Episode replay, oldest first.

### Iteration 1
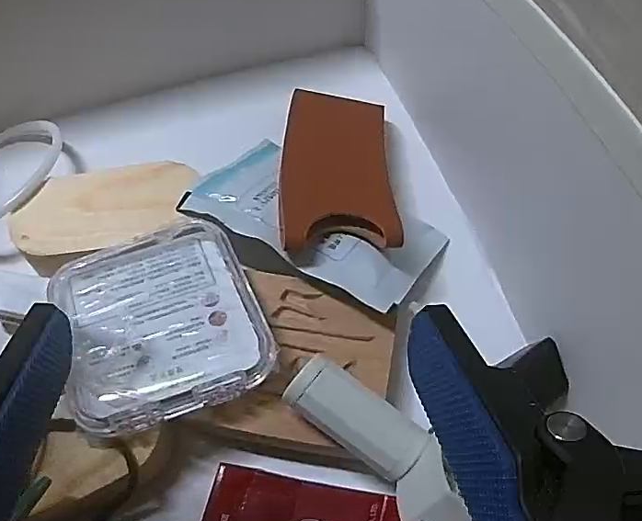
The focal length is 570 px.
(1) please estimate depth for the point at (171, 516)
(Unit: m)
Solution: Around 0.187 metres
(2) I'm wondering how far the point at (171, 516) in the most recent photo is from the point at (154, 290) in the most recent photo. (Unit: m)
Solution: Around 0.085 metres

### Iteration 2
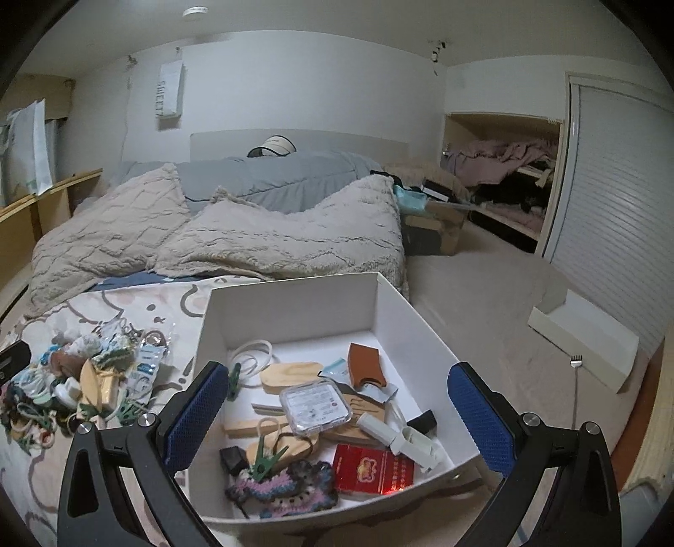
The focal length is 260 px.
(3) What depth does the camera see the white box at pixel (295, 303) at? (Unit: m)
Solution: Around 0.392 metres
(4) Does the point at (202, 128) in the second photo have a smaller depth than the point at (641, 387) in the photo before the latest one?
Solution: Nope
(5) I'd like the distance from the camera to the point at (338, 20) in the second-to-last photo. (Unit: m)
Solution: Around 0.292 metres
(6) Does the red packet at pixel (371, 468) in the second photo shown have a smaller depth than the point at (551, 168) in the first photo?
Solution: Nope
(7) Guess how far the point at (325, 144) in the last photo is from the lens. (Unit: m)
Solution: Around 1.164 metres
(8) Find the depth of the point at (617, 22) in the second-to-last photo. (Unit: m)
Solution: Around 0.352 metres
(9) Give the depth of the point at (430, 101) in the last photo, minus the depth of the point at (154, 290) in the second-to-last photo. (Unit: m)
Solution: 0.944 metres
